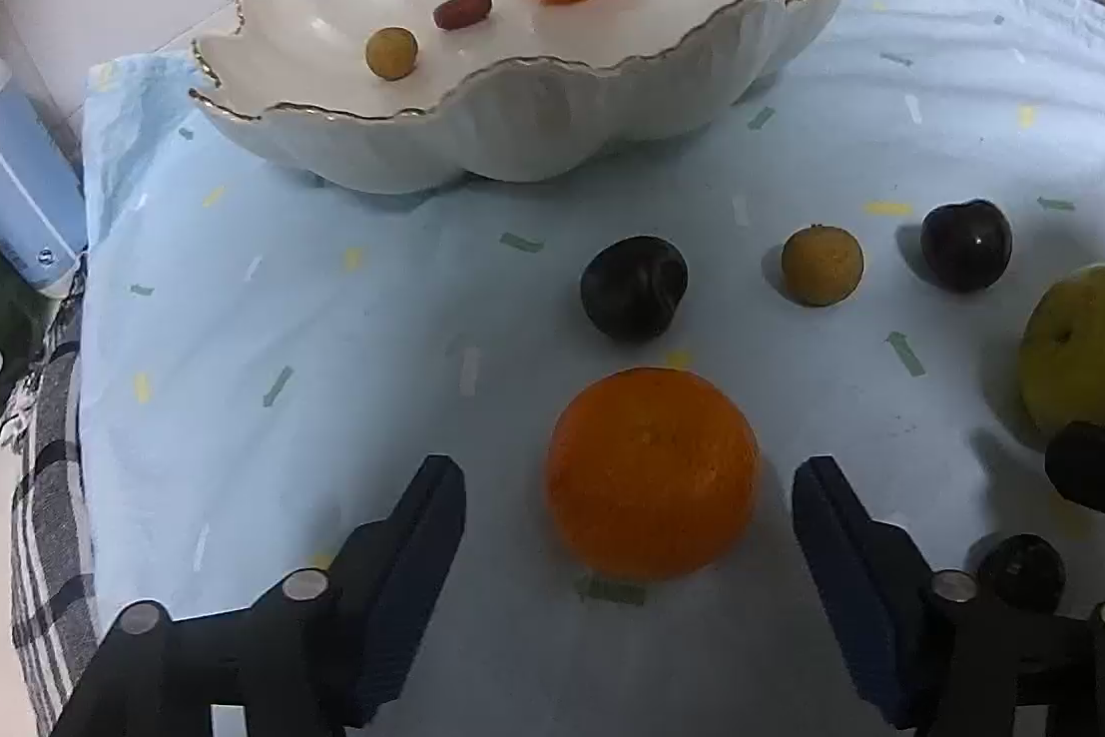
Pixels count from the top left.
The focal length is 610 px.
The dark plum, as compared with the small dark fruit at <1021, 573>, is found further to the left in the image.
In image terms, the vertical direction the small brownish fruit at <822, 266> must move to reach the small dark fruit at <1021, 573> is down.
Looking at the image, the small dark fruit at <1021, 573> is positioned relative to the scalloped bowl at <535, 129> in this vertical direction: down.
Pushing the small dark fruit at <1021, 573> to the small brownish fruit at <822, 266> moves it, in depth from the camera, farther
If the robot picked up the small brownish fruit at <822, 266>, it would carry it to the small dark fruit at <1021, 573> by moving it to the right in the frame.
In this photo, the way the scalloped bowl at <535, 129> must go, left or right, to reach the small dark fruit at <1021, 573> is right.
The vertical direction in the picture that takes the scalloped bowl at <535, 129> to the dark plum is down.
